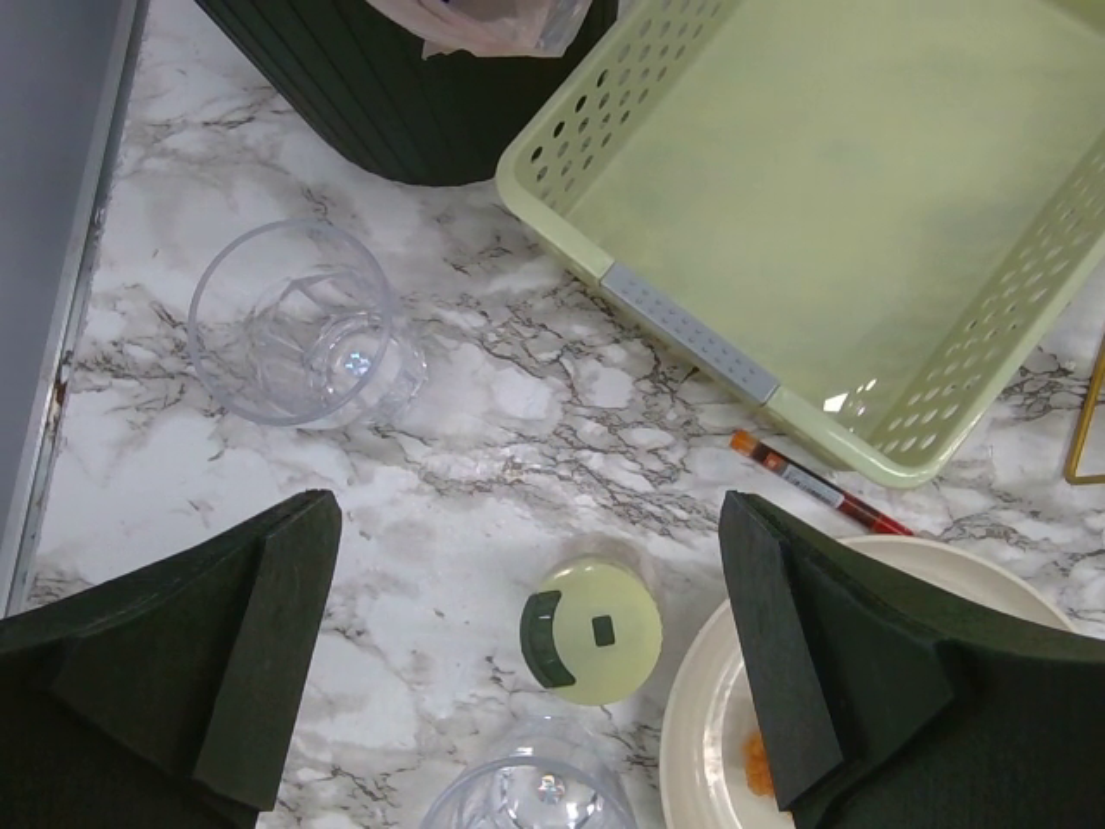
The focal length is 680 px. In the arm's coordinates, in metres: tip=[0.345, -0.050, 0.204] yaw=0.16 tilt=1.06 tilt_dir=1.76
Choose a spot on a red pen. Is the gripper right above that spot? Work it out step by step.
Red pen: pixel (746, 444)
Spot straight below the gripper: (567, 531)
Error right in the image ≈ 0.088 m
Error up in the image ≈ 0.042 m
Image right, in the arm's axes = (cos(yaw), sin(yaw)) = (cos(0.16), sin(0.16)) = (0.987, 0.159)
Image up, in the arm's axes = (-sin(yaw), cos(yaw)) = (-0.159, 0.987)
Move = error right · image right + error up · image up = 0.088 · (0.987, 0.159) + 0.042 · (-0.159, 0.987) = (0.080, 0.055) m
Goal = tip + move = (0.345, -0.050) + (0.080, 0.055) = (0.425, 0.005) m
Length of the move = √(0.080² + 0.055²) = 0.097 m
Lined up (within 0.02 m)? 0.097 ≥ 0.02, so no
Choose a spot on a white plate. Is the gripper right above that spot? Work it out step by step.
White plate: pixel (708, 717)
Spot straight below the gripper: (567, 531)
Error right in the image ≈ 0.065 m
Error up in the image ≈ -0.084 m
Image right, in the arm's axes = (cos(yaw), sin(yaw)) = (cos(0.16), sin(0.16)) = (0.987, 0.159)
Image up, in the arm's axes = (-sin(yaw), cos(yaw)) = (-0.159, 0.987)
Move = error right · image right + error up · image up = 0.065 · (0.987, 0.159) + (-0.084) · (-0.159, 0.987) = (0.078, -0.073) m
Goal = tip + move = (0.345, -0.050) + (0.078, -0.073) = (0.423, -0.123) m
Length of the move = √(0.078² + (-0.073)²) = 0.107 m
Lined up (within 0.02 m)? 0.107 ≥ 0.02, so no
